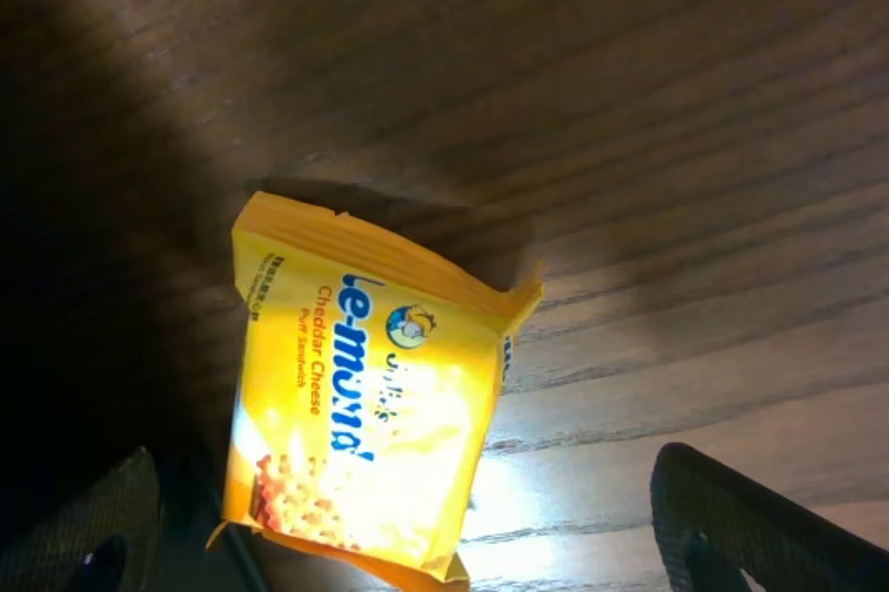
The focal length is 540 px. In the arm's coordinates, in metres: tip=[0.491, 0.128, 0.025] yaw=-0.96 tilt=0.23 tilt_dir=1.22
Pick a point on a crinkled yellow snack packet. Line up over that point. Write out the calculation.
Crinkled yellow snack packet: at (380, 335)
Where the gripper would land: (402, 459)
Error right in the picture ~ -0.004 m
Error up in the picture ~ 0.025 m
Picture right, in the arm's axes = (cos(yaw), sin(yaw)) = (cos(-0.96), sin(-0.96)) = (0.574, -0.819)
Picture up, in the arm's axes = (-sin(yaw), cos(yaw)) = (0.819, 0.574)
Move = error right * picture right + error up * picture up = -0.004 * (0.574, -0.819) + 0.025 * (0.819, 0.574) = (0.018, 0.018) m
New position = tip + move = (0.491, 0.128) + (0.018, 0.018) = (0.509, 0.146) m
Length of the move = sqrt(0.018**2 + 0.018**2) = 0.025 m
Already lined up (within 0.02 m)? 0.025 >= 0.02, so no
